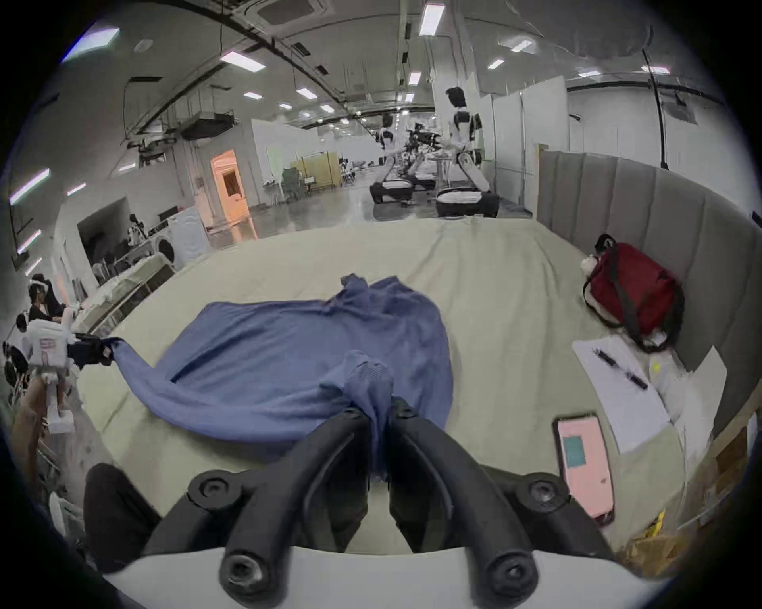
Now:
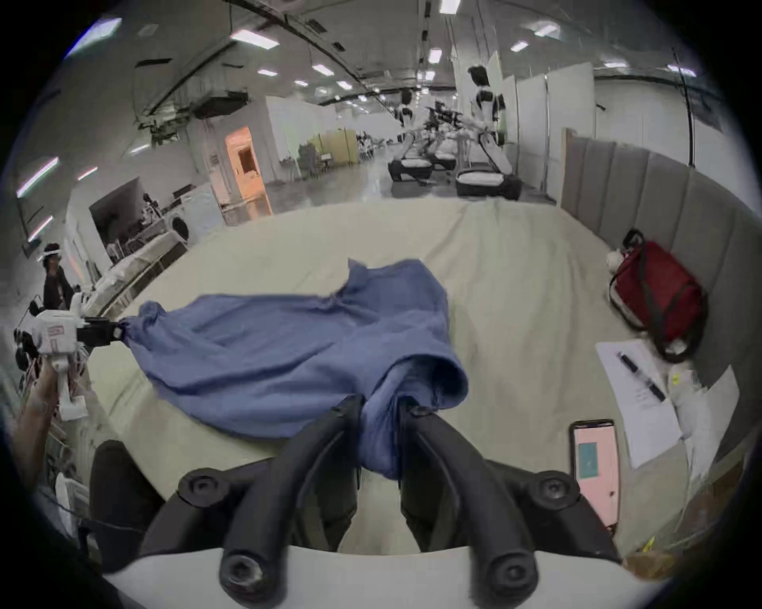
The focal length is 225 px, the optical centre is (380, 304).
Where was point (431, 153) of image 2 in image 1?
[412, 174]
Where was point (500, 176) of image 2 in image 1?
[478, 194]
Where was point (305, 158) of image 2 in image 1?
[289, 181]
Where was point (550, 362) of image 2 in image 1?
[529, 363]
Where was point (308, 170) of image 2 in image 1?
[292, 193]
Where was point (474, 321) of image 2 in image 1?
[455, 331]
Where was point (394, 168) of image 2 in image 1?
[376, 190]
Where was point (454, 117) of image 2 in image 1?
[433, 138]
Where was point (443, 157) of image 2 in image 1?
[423, 178]
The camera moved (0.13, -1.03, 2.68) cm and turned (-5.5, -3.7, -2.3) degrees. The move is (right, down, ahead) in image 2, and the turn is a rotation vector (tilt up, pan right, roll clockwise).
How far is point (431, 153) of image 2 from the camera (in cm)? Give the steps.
Same point in image 1: (412, 174)
Lens distortion: too large to triangulate
Depth by eye ≈ 378.2 cm
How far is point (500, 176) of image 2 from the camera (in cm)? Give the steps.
Same point in image 1: (478, 194)
Lens distortion: too large to triangulate
Depth by eye ≈ 182.6 cm
